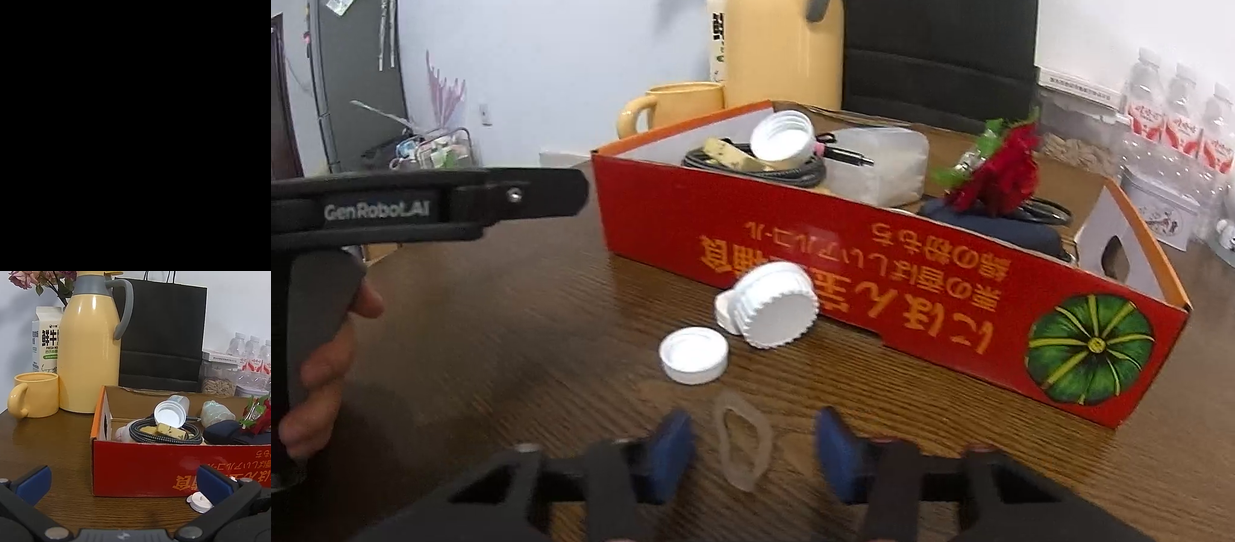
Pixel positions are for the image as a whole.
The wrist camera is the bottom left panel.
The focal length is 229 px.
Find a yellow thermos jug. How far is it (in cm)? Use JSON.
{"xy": [89, 344], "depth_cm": 43.4}
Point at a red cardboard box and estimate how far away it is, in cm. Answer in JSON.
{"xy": [156, 466], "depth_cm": 22.1}
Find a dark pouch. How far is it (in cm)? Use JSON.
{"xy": [224, 434], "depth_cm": 32.4}
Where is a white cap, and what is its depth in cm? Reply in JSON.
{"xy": [199, 503], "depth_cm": 22.0}
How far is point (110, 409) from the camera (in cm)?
43.8
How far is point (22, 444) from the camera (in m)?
0.329
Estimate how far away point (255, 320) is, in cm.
64.9
